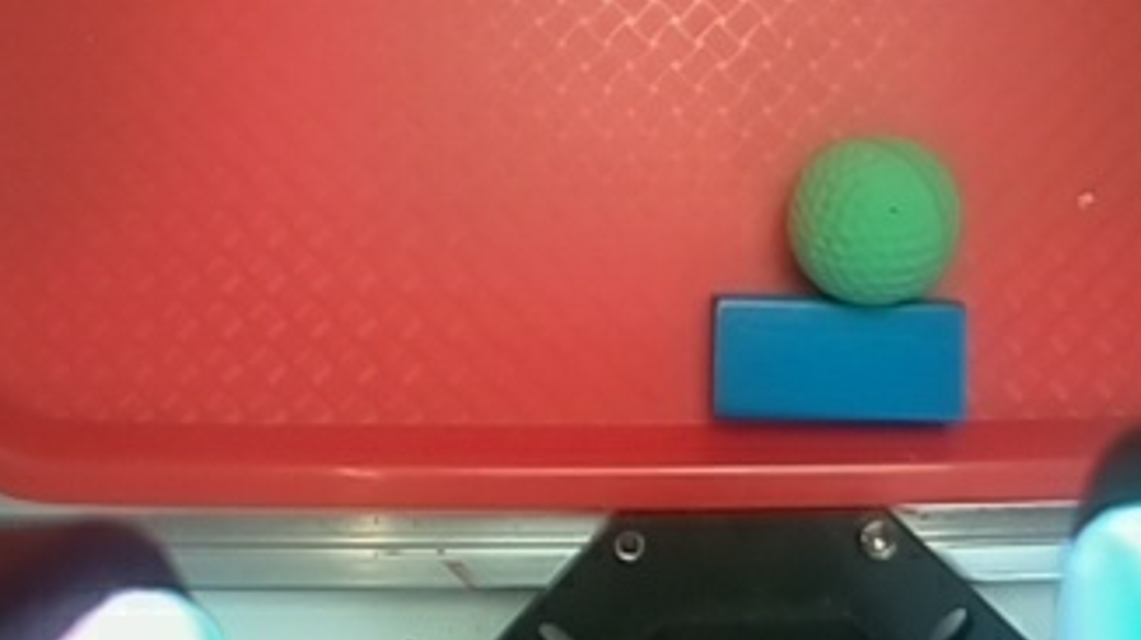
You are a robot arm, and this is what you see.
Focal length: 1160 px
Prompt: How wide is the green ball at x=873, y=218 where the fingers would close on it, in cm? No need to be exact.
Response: 4 cm

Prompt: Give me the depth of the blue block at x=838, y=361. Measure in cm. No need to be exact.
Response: 28 cm

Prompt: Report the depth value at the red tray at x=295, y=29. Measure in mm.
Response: 300 mm

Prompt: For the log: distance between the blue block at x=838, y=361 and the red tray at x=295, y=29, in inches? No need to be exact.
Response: 6 in

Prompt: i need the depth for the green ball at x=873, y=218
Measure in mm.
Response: 279 mm

